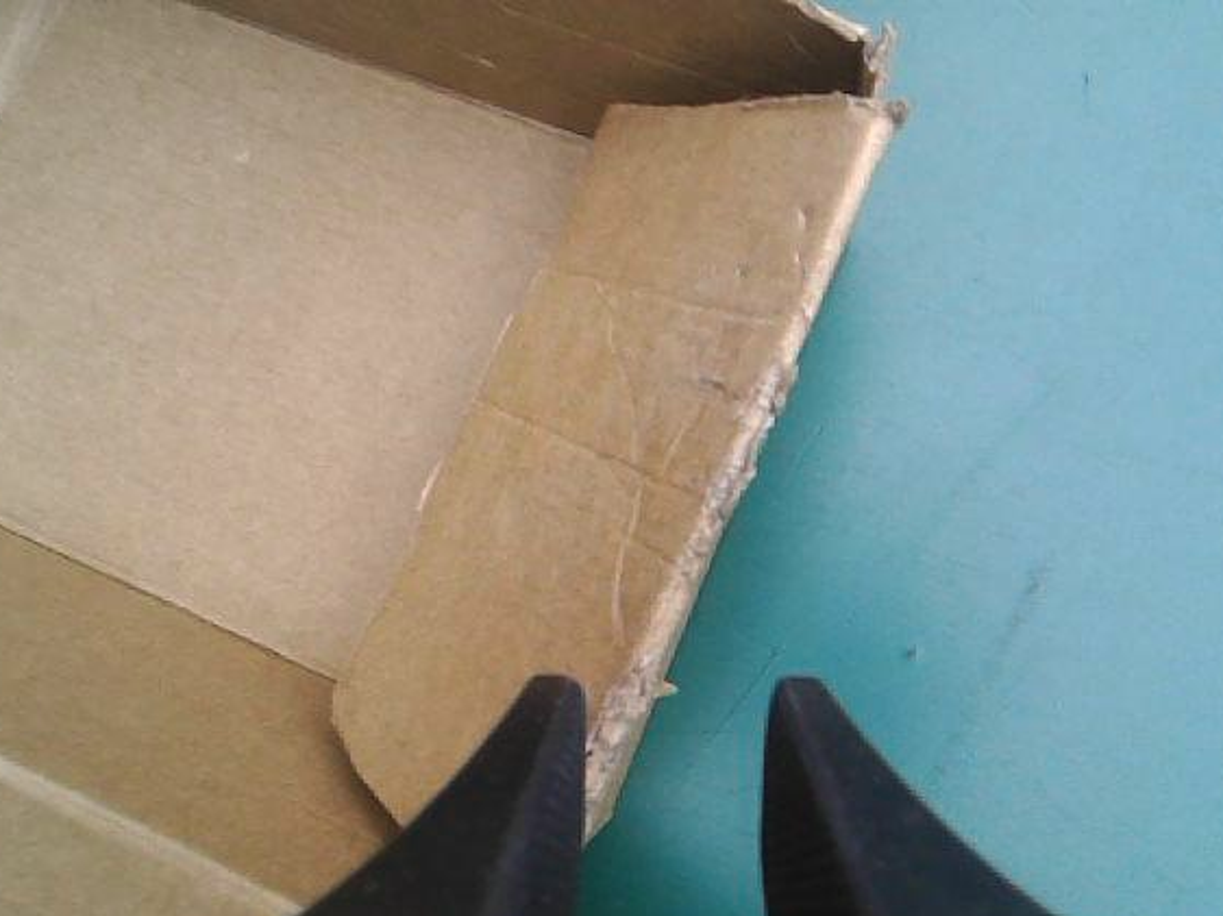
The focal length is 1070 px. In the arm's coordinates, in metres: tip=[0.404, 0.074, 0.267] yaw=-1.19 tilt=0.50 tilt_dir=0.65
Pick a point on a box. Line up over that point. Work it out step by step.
Box: pixel (390, 316)
Spot straight below the gripper: (755, 665)
Gap right in the picture ≈ -0.102 m
Gap up in the picture ≈ 0.096 m
Picture right, in the arm's axes = (cos(yaw), sin(yaw)) = (cos(-1.19), sin(-1.19)) = (0.372, -0.928)
Picture up, in the arm's axes = (-sin(yaw), cos(yaw)) = (0.928, 0.372)
Move = gap right × picture right + gap up × picture up = -0.102 × (0.372, -0.928) + 0.096 × (0.928, 0.372) = (0.051, 0.130) m
Goal = tip + move = (0.404, 0.074) + (0.051, 0.130) = (0.455, 0.204) m
Length of the move = √(0.051² + 0.130²) = 0.140 m
Lined up before moving (within 0.02 m)? 0.140 ≥ 0.02, so no
